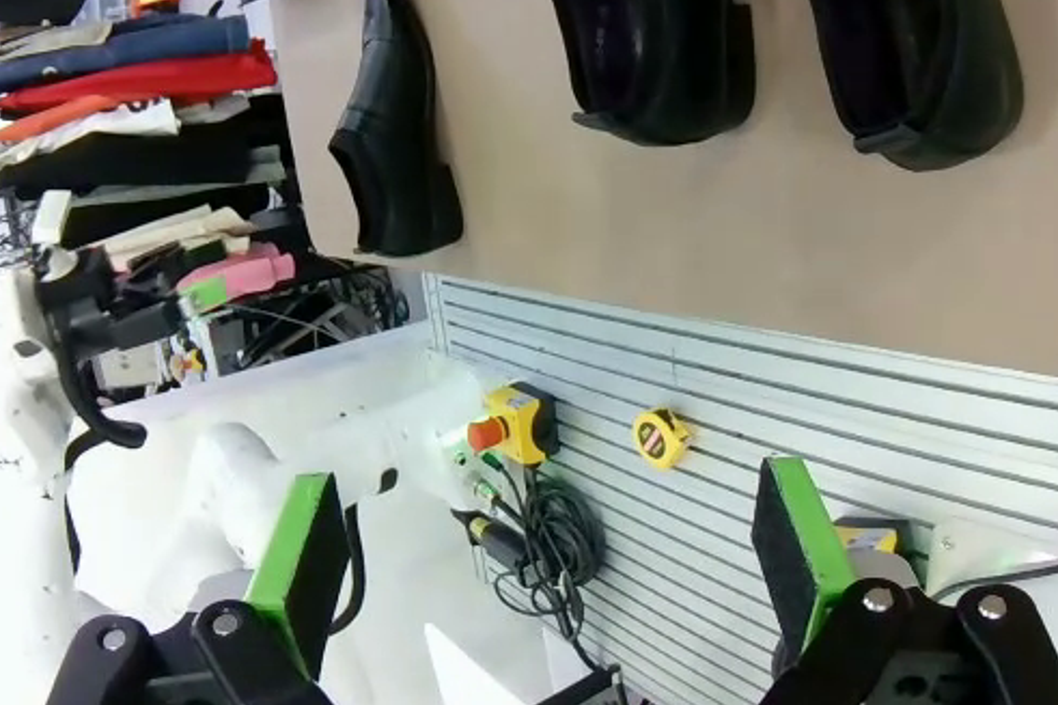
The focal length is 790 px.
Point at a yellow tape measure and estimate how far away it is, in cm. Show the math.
Pixel: (658, 432)
Opposite edges: (639, 416), (679, 455)
Size in pixels = √((679 - 639)² + (455 - 416)²) = 56 px
Real size ≈ 5.7 cm
Depth = focal length × real size / size in pixels = 790 × 5.7 / 56 = 80.4 cm
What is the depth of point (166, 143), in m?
1.75
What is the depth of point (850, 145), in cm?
39.3
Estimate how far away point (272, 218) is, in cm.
196.4
